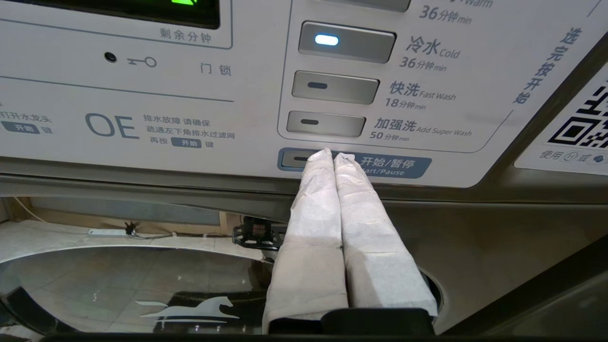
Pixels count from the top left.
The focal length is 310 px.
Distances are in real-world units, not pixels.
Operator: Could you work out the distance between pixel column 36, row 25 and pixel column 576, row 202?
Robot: approx 24.7 centimeters
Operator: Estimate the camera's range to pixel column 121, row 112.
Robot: The depth is 10.5 centimeters.
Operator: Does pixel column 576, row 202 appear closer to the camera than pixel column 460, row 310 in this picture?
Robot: Yes
